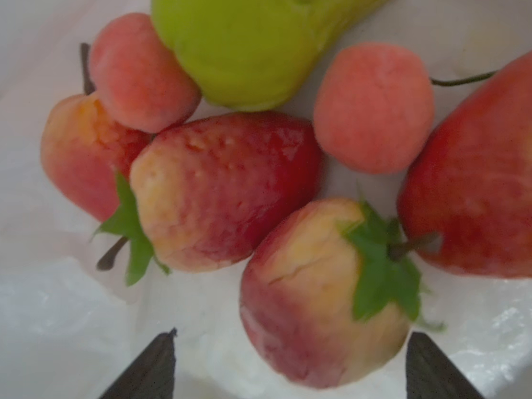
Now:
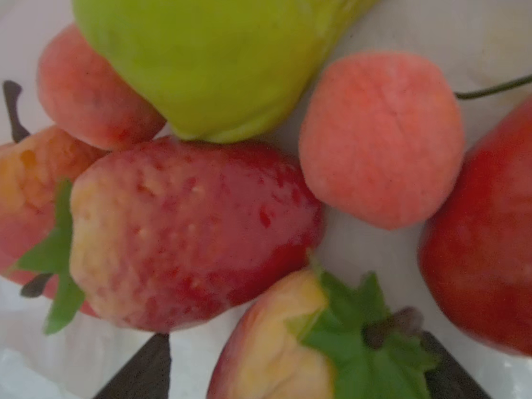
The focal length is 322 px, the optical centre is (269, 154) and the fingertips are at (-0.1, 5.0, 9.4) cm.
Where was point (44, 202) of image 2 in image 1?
[110, 140]
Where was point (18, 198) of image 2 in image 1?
[92, 134]
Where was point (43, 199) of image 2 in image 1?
[109, 137]
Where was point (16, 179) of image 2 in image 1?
[91, 121]
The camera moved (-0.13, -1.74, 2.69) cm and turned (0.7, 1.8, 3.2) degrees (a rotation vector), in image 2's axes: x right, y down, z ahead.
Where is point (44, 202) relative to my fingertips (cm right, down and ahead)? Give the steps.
Same point in image 1: (110, 140)
Lens distortion: small
Without the rotation = (110, 140) rotated by (-0.7, -1.8, -3.2) degrees = (97, 153)
Shift in x = 97 - 44 = 53 px
Pixels from centre = 97 - 269 = -172 px
Depth = (focal length * move right - pixels from centre * move ahead) / shift = (322 * (-0.13) - (-172) * 2.69) / 53 = (-41.86 - (-462.68)) / 53 = 420.82 / 53 = 7.9 cm
Right of the camera = (x - centre x) * depth / focal length = (44 - 269) * 7.9 / 322 = -5.5 cm
Down from the camera = (y - centre y) * depth / focal length = (202 - 154) * 7.9 / 322 = 1.2 cm
From the fingertips = (right, down, depth) - fingertips = (-5.5, 1.2, 7.9) - (-0.1, 5.0, 9.4) = (-5.4, -3.8, -1.5) cm
If I closed now, would that point be between the fingertips? no
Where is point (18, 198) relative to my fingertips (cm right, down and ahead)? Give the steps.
Same point in image 1: (92, 134)
Lens distortion: small, but non-square pixels can throw off triangulation
Depth ~ 8.6 cm
Right of the camera = (x - centre x) * depth / focal length = (18 - 269) * 8.6 / 322 = -6.7 cm
Down from the camera = (y - centre y) * depth / focal length = (198 - 154) * 8.6 / 322 = 1.2 cm
From the fingertips = (right, down, depth) - fingertips = (-6.7, 1.2, 8.6) - (-0.1, 5.0, 9.4) = (-6.6, -3.8, -0.8) cm
If I closed now, would that point be between the fingertips? no
